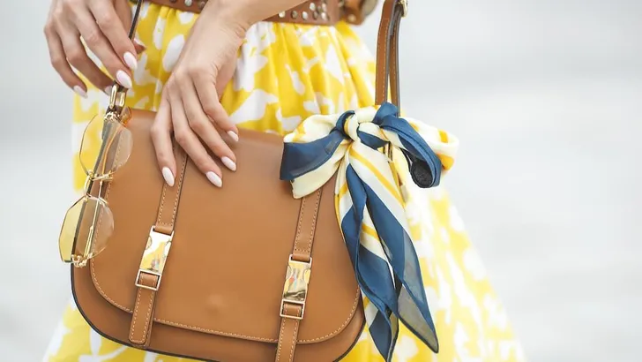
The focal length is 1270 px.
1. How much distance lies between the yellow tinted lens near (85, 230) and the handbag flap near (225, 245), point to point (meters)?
roughly 0.112 meters
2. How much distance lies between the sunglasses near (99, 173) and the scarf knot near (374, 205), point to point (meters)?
roughly 0.224 meters
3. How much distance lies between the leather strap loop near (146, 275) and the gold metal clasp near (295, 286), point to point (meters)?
roughly 0.119 meters
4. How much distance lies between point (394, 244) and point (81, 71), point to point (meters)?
roughly 0.306 meters
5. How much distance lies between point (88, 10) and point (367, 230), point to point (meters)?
roughly 0.297 meters
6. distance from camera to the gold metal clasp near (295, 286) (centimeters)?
It's roughly 101.4 centimeters from the lens.
